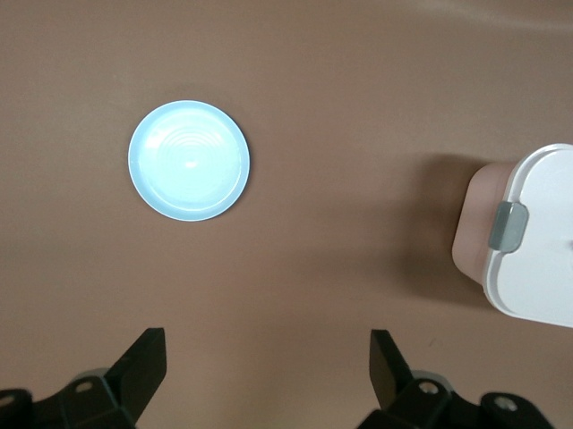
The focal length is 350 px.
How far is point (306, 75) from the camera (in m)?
0.548
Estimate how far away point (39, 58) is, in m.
0.514
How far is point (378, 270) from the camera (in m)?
0.605
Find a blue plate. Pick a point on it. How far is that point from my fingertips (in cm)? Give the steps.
Where the fingertips would meet: pixel (267, 349), depth: about 16.4 cm
Blue plate: pixel (188, 156), depth: about 54.5 cm
Forward = object depth - fingertip depth = 54.5 - 16.4 = 38.1 cm
Right of the fingertips: about -14.8 cm
Down from the fingertips: about -15.9 cm
Total distance = sqrt(forward^2 + right^2 + down^2) = sqrt(38.1^2 + (-14.8)^2 + (-15.9)^2) = 43.9 cm
